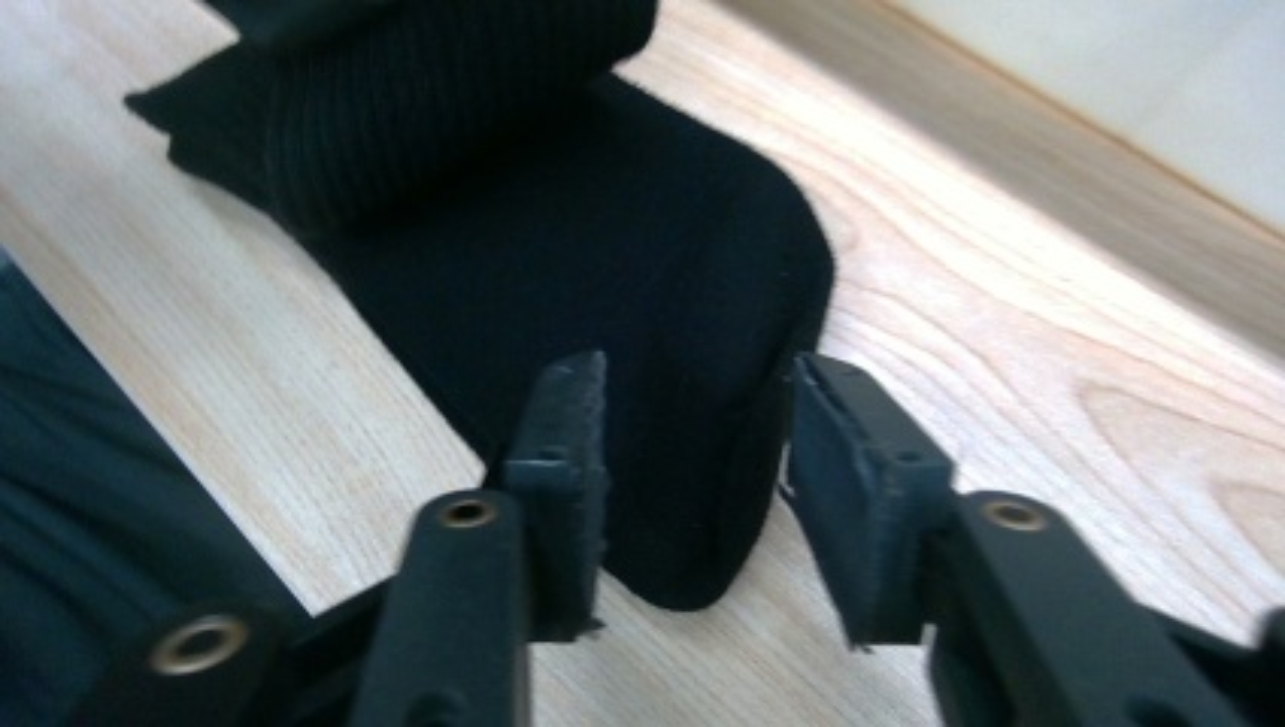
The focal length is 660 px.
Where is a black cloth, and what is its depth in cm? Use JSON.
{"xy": [601, 231], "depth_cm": 13.8}
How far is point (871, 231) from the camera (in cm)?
14.4
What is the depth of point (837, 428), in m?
0.079
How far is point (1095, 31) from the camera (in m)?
0.127
